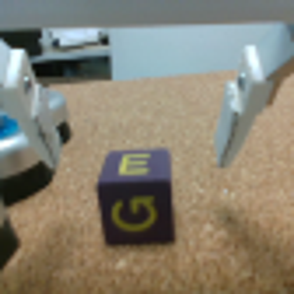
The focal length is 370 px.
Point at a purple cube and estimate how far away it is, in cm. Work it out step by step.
Position in the image: (138, 194)
Endpoints: (99, 198), (169, 195)
Apparent size = sqrt((169 - 99)^2 + (198 - 195)^2) = 70 px
True size: about 3.2 cm
Distance from the camera = focal length * true size / apparent size = 370 * 3.2 / 70 = 16.9 cm
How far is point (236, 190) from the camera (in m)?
0.220
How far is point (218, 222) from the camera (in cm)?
19.3
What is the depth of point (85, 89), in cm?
48.3
